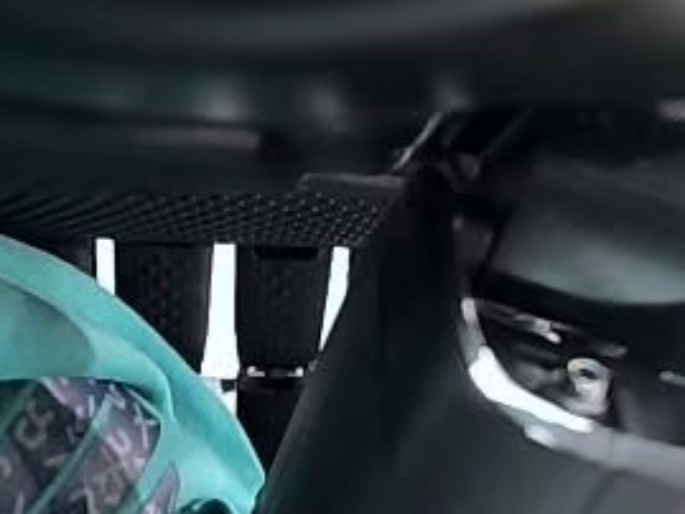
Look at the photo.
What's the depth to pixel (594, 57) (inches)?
Roughly 2.4 inches.
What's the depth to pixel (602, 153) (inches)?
Roughly 2.7 inches.
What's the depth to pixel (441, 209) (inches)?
Roughly 2.7 inches.
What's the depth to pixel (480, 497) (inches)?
Roughly 2.5 inches.
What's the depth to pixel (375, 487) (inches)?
Roughly 2.6 inches.
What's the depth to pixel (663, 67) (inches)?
Roughly 2.4 inches.
